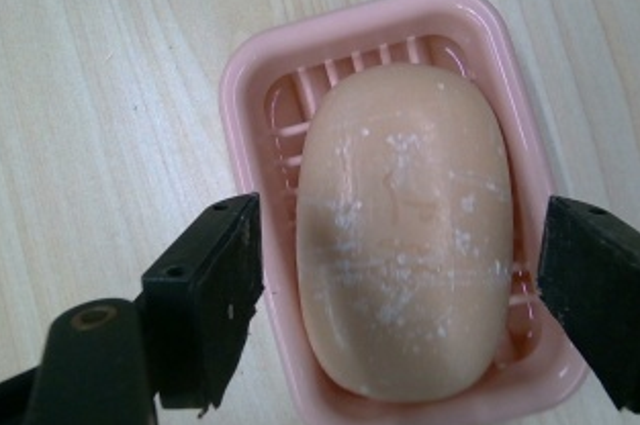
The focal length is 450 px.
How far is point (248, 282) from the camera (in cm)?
8.4
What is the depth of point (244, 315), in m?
0.082
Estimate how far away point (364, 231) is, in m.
0.113
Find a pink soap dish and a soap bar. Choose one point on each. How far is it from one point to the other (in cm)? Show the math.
Pink soap dish: at (434, 25), depth ~ 12.9 cm
Soap bar: at (403, 193), depth ~ 11.3 cm
Offset across the image ~ 5.0 cm
Depth offset = 12.9 - 11.3 = 1.6 cm
Total distance = sqrt(offset across the image**2 + depth offset**2) = sqrt(5.0**2 + 1.6**2) = 5.2 cm
